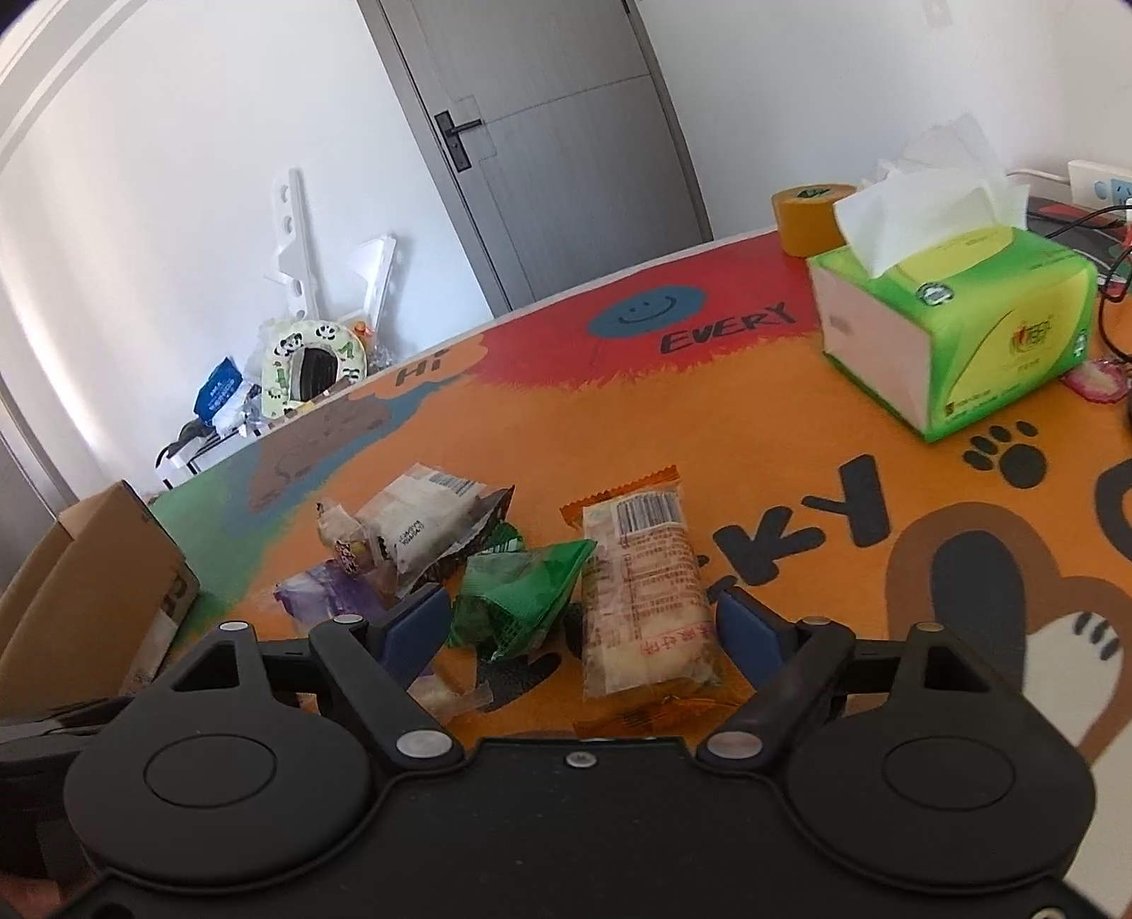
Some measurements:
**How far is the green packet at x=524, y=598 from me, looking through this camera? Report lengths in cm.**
16.2cm

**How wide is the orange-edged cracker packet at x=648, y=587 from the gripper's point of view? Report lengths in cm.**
3.8cm

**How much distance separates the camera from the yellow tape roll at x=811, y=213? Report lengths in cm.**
36.3cm

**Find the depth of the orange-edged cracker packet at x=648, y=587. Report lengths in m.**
0.155m

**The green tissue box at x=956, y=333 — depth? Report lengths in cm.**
15.4cm

